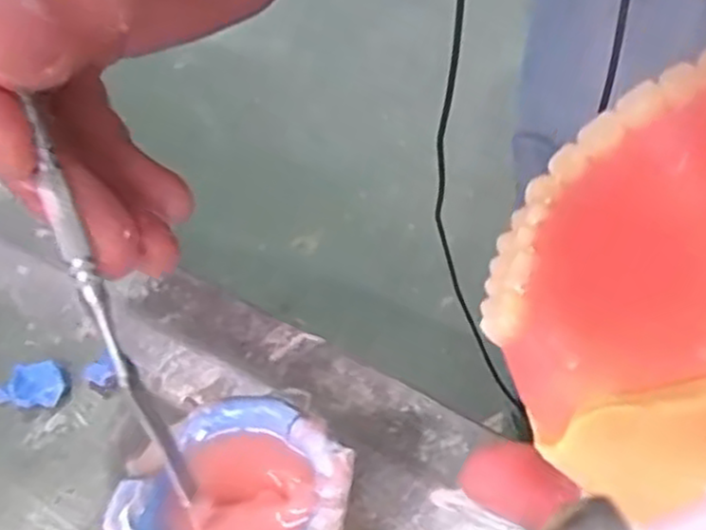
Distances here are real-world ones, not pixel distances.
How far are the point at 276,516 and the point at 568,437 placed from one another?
79 mm

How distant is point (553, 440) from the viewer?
0.10 metres

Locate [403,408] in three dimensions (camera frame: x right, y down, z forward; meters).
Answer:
(0.013, 0.038, 0.192)

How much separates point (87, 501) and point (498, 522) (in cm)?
10.4

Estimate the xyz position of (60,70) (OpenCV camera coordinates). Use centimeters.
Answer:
(-5.2, -3.4, 14.7)

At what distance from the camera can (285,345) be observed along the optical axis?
209 millimetres

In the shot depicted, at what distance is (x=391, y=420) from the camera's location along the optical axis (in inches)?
7.51

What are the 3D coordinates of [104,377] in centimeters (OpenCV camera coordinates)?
(-6.7, 3.2, 21.3)

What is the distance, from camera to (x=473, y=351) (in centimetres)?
110.4

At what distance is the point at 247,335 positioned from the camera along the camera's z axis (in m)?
0.21

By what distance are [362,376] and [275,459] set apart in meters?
0.04

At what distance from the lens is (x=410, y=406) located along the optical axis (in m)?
0.19

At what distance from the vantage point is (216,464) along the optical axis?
16.2 cm

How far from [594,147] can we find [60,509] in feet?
0.51

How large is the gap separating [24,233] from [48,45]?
117 millimetres

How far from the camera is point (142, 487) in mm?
155

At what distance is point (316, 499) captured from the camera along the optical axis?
15.0 cm
